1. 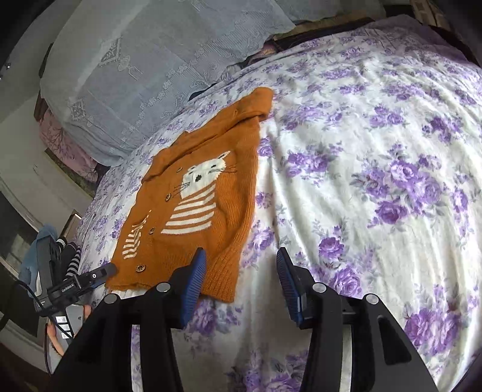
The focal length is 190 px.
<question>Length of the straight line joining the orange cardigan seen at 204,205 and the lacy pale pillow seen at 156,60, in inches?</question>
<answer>33.0</answer>
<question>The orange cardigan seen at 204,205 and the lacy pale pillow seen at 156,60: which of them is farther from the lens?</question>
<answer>lacy pale pillow</answer>
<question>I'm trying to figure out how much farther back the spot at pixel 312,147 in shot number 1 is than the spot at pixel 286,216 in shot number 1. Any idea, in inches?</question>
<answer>1.1</answer>
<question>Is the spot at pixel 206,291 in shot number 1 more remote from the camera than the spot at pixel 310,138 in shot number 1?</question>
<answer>no</answer>
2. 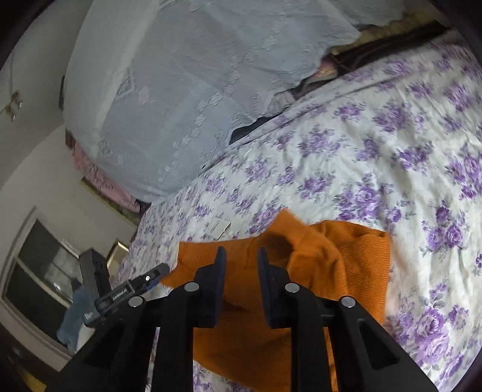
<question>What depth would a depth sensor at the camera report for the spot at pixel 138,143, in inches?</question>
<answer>30.1</answer>
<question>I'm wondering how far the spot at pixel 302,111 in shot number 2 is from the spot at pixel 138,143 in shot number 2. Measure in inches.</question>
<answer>29.9</answer>
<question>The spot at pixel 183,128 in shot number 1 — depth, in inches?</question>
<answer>22.6</answer>
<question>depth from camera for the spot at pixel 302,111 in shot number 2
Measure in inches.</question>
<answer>14.2</answer>
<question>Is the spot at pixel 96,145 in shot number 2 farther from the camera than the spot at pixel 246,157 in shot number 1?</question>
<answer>yes</answer>
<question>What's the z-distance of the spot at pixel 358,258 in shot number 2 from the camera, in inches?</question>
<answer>5.2</answer>
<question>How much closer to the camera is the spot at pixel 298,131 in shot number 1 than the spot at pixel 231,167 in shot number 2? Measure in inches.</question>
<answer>13.2</answer>
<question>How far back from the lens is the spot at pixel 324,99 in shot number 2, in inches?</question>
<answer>12.5</answer>
